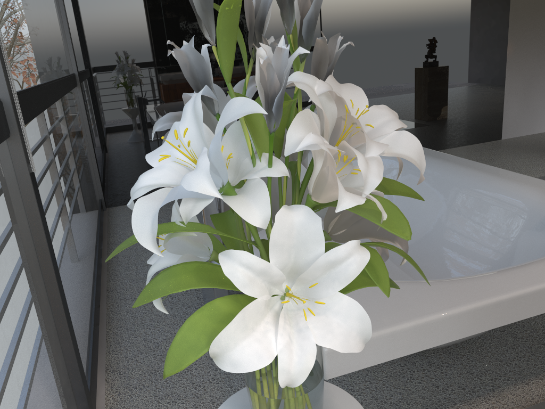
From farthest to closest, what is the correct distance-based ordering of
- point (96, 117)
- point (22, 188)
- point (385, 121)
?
1. point (96, 117)
2. point (22, 188)
3. point (385, 121)

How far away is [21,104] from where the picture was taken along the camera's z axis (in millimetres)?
1329

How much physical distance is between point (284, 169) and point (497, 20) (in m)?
4.81

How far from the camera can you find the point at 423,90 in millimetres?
4522

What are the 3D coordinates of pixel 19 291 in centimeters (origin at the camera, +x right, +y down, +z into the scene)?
(-71, 26, 132)

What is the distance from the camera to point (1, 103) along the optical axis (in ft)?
3.63

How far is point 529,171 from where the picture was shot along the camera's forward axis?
12.5 ft

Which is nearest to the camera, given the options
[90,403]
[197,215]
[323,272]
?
[323,272]

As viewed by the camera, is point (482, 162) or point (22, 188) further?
point (482, 162)

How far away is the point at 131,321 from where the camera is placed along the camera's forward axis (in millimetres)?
2171

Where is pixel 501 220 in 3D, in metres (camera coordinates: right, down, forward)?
(0.96, 0.09, 1.98)

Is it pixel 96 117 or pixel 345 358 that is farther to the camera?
pixel 96 117

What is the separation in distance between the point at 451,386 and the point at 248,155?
134 centimetres

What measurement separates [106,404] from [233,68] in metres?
2.89

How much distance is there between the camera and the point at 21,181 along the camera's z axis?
1.18 m

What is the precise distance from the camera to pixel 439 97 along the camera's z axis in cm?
460

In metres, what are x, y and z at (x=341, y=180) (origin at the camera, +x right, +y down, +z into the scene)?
(0.09, -0.03, 0.64)

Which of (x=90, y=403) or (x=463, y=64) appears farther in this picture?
(x=463, y=64)

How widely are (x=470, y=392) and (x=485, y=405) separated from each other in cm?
7

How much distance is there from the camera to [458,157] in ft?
8.10

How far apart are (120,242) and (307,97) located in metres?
2.05

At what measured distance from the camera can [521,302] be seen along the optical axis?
1.19m

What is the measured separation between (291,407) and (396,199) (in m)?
2.04
